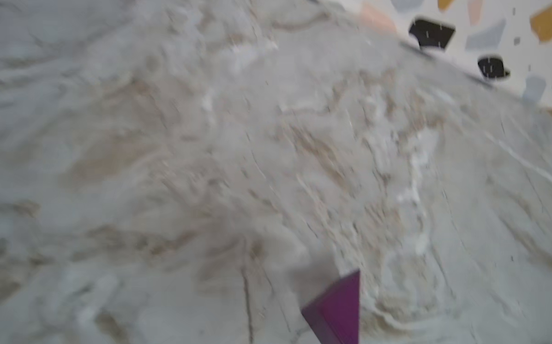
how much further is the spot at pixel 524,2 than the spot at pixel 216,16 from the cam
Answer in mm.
48
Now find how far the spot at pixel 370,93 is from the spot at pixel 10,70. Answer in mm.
311
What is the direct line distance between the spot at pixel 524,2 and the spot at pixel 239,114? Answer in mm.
355
